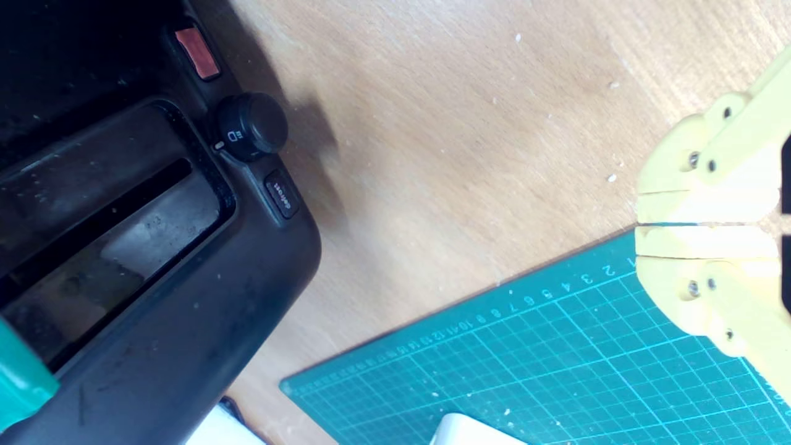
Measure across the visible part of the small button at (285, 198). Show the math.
Actual span ≈ 3.1 cm
Endpoints: (270, 173), (295, 213)
Span in the image = √((295 - 270)² + (213 - 173)²) = 47 px
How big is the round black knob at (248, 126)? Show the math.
Actual span ≈ 4.0 cm
Endpoints: (220, 134), (285, 117)
Span in the image = √((285 - 220)² + (134 - 117)²) = 67 px
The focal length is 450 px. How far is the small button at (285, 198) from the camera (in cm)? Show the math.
Distance = focal length · actual span / span in the image = 450 · 3.1 / 47 = 29.7 cm
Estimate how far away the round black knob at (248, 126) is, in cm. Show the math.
Distance = focal length · actual span / span in the image = 450 · 4.0 / 67 = 26.9 cm
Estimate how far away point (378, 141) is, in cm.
31.6
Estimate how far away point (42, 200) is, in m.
0.189
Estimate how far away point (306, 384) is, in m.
0.513
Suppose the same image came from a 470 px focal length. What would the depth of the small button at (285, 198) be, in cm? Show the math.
Distance = focal length · actual span / span in the image = 470 · 3.1 / 47 = 31.0 cm
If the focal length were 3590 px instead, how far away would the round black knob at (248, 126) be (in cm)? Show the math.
Distance = focal length · actual span / span in the image = 3590 · 4.0 / 67 = 214.3 cm
